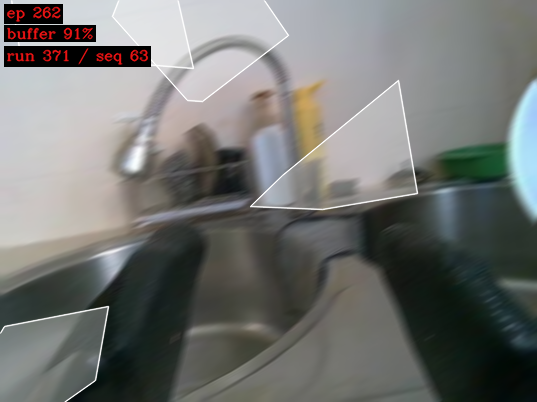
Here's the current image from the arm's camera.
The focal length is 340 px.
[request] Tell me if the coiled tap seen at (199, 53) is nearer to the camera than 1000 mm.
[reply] Yes.
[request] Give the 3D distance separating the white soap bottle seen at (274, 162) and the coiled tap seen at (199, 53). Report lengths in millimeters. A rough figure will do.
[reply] 210 mm.
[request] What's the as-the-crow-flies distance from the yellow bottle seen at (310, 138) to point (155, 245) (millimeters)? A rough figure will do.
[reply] 520 mm.
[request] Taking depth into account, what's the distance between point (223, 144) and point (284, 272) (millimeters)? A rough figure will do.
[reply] 274 mm.
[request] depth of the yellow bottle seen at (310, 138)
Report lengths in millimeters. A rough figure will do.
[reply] 578 mm.
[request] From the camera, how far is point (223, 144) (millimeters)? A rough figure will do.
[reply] 614 mm.
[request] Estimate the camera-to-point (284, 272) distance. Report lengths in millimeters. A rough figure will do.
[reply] 461 mm.
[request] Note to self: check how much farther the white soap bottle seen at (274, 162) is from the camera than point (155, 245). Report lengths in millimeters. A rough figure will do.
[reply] 482 mm.
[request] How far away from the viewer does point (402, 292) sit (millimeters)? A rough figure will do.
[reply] 88 mm.
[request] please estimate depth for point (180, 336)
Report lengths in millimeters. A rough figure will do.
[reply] 80 mm.
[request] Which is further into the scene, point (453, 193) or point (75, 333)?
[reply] Point (453, 193).
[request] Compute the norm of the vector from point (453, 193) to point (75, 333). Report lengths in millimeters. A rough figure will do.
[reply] 590 mm.
